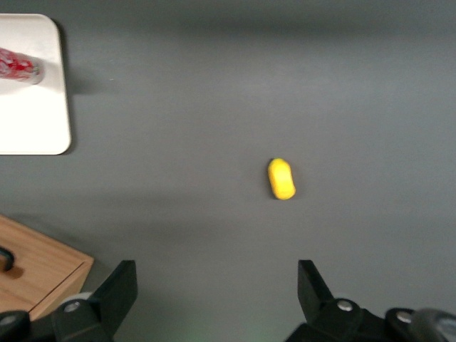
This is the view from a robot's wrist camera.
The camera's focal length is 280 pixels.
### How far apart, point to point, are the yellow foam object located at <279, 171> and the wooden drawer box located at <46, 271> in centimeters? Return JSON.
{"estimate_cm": 48.8}

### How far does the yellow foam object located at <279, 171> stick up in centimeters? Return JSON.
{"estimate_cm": 5.4}

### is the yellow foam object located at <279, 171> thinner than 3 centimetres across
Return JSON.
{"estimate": false}

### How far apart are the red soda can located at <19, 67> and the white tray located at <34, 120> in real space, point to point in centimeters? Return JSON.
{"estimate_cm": 12.0}

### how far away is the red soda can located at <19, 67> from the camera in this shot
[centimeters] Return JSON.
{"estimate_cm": 47.4}

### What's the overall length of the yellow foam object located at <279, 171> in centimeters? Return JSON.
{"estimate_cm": 8.4}

